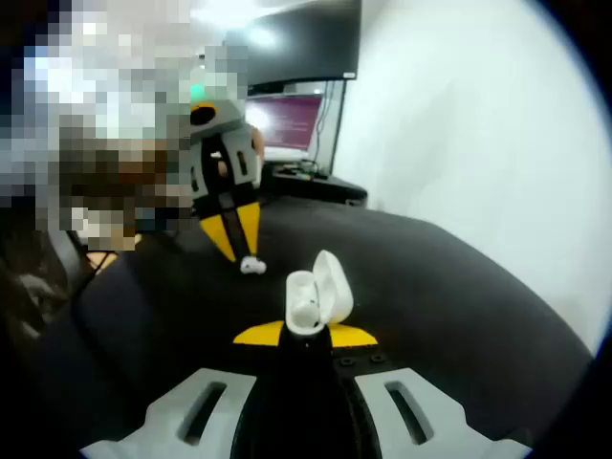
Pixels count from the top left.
> Is the spot at pixel x=210, y=220 in front of the spot at pixel x=416, y=276, as seen from the camera?
Yes
> The spot at pixel x=279, y=329 — depth? (in centimeters)
9.8 cm
> Give the depth of the spot at pixel x=324, y=267 relative to the camera. (in centimeters)
12.0 cm
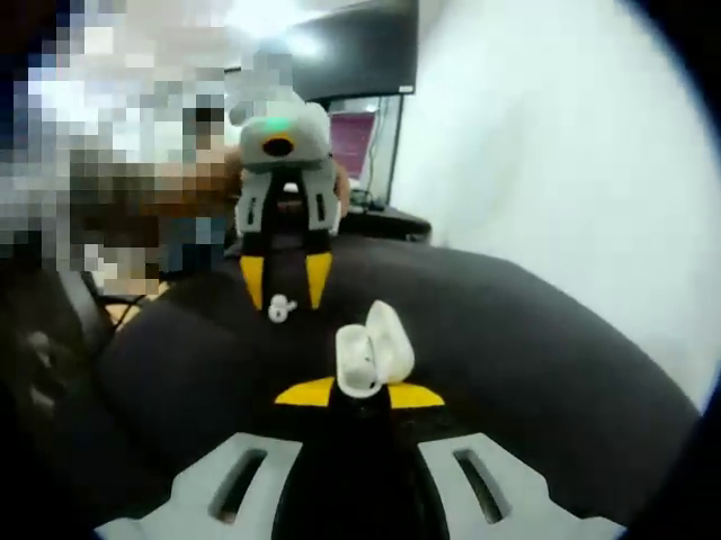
> Is the spot at pixel x=274, y=309 in front of the spot at pixel x=196, y=347, as seen from the camera?
No
> The spot at pixel x=508, y=372 — depth? (in centimeters)
15.5 cm
> Give the depth of the spot at pixel x=545, y=360 relative to the camera. (in centimeters)
16.9 cm
